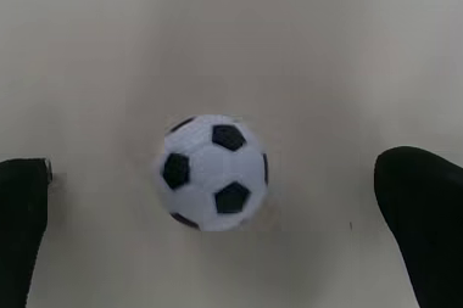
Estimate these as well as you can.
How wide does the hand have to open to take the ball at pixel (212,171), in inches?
0.9 in

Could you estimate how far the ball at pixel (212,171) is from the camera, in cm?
9.3 cm

